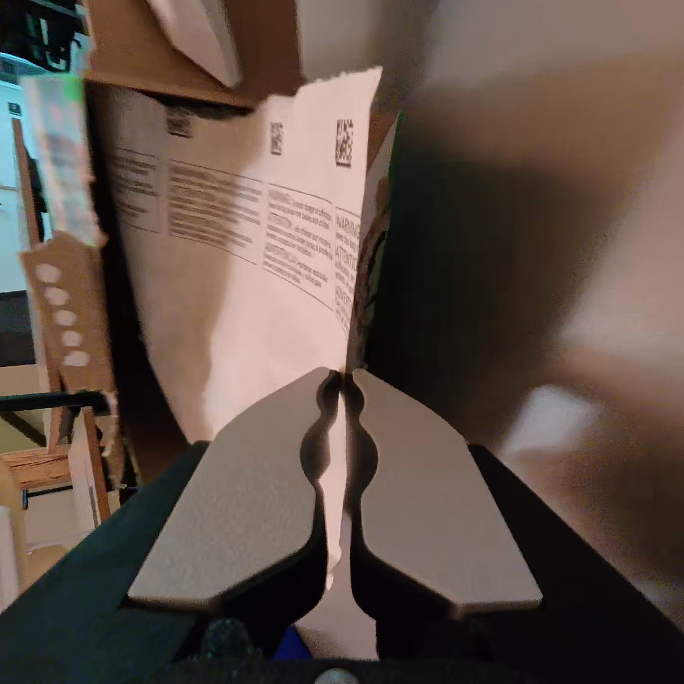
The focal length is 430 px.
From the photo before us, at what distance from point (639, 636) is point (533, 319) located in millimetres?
106

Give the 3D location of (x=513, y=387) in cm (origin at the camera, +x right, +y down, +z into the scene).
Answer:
(6.1, 1.8, 15.0)

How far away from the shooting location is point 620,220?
126 mm

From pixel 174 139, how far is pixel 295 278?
3.10 inches

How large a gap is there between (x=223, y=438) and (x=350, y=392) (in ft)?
0.13

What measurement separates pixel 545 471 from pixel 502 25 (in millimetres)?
149

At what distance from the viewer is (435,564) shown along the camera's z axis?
64mm

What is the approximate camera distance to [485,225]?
161 mm

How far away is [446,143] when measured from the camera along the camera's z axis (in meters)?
0.17

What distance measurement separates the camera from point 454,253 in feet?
0.56

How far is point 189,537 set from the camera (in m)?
0.07

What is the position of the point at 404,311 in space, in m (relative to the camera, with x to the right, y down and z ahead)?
(0.028, -0.011, 0.192)

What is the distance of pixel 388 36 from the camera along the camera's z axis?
20.1 cm

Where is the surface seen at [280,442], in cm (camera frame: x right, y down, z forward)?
(-1.3, 2.3, 9.1)

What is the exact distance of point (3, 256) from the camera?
14.571 ft

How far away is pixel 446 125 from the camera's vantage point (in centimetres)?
17.5

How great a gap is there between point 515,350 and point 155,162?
0.16 metres
